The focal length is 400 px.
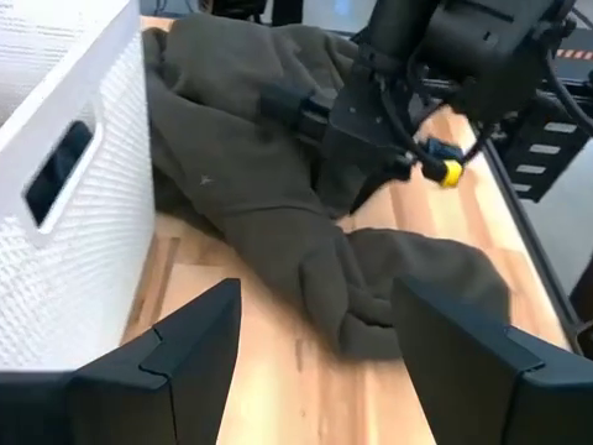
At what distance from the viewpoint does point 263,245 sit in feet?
1.11

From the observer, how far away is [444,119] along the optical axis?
594 mm

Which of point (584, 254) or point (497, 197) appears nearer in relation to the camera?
point (497, 197)

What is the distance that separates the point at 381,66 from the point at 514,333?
0.854ft

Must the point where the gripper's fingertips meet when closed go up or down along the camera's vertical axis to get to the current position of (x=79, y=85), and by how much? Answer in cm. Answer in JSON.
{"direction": "up", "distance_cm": 8.4}

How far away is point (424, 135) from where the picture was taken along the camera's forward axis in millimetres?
557

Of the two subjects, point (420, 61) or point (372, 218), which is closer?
point (420, 61)

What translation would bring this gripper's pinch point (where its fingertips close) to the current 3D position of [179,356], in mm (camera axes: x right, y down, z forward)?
(-25, 1, -48)

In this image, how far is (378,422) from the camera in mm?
302

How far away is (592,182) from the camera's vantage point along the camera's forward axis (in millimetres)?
1686

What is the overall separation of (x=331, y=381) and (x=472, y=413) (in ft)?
0.86

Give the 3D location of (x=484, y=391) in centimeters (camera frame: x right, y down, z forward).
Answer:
(3.2, 2.8, 6.8)

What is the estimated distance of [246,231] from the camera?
0.34 metres

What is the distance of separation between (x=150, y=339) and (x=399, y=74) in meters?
0.28

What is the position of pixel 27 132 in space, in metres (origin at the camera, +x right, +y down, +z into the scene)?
(-0.099, -0.033, 0.144)

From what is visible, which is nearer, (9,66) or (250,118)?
(9,66)

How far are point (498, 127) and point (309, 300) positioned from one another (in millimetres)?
541

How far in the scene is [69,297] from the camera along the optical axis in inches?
8.04

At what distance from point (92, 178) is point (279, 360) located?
0.658 feet

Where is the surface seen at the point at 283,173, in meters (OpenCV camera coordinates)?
(-0.012, -0.044, 0.362)

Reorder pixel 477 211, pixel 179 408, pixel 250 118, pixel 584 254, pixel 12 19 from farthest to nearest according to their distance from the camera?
pixel 584 254, pixel 477 211, pixel 250 118, pixel 12 19, pixel 179 408

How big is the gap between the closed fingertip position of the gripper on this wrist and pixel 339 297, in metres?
0.21

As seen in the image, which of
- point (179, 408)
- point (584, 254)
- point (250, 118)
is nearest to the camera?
point (179, 408)

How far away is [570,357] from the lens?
0.07 meters

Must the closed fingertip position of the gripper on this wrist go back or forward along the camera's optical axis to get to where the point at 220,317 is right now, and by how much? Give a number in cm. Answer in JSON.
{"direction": "back", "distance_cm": 2.9}

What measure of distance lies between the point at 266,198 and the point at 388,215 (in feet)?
0.53

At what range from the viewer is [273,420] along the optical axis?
292mm
